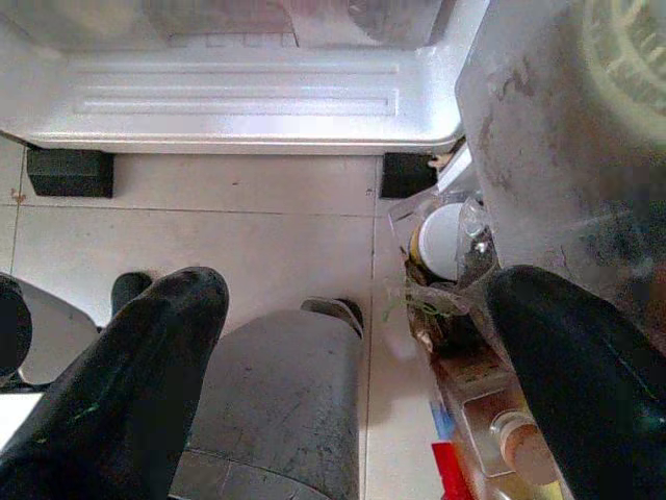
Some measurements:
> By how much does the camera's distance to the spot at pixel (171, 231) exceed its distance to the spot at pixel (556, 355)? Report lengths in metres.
0.574 m
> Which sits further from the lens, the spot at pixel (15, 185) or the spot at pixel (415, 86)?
the spot at pixel (15, 185)
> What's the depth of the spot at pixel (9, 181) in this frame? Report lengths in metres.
0.671 m
